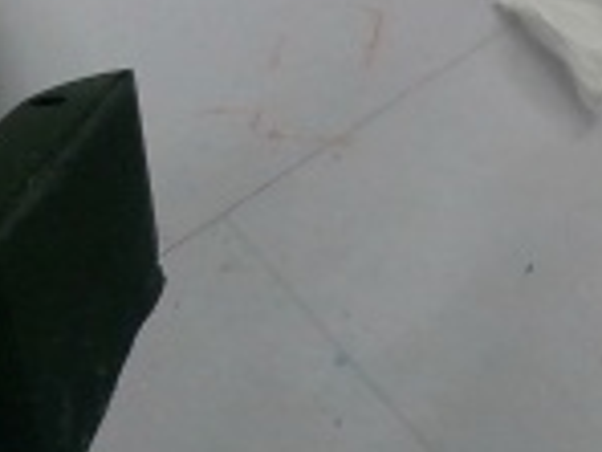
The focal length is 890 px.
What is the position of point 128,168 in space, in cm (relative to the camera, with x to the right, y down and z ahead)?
(-1.9, -0.7, 10.4)

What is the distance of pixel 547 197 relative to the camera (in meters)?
0.189

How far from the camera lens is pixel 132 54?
8.71 inches

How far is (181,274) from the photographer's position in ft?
0.617

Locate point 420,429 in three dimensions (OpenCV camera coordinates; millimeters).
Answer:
(23, 38, 166)

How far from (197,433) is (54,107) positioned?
0.087m

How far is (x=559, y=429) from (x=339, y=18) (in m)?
0.115

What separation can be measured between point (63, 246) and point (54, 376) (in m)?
0.012

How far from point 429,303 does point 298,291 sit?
2.7cm

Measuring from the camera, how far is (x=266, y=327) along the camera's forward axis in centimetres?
18.0

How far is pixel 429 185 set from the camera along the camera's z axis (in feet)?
0.637

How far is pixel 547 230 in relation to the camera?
0.185m

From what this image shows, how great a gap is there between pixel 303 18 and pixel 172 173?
0.054 m

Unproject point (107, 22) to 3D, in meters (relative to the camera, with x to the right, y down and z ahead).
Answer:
(-0.047, -0.051, 0.228)

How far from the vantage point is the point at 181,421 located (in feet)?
0.564

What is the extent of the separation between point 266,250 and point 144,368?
0.112 feet

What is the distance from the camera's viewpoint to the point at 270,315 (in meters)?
0.181

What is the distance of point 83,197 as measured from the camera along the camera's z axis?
9.2 centimetres
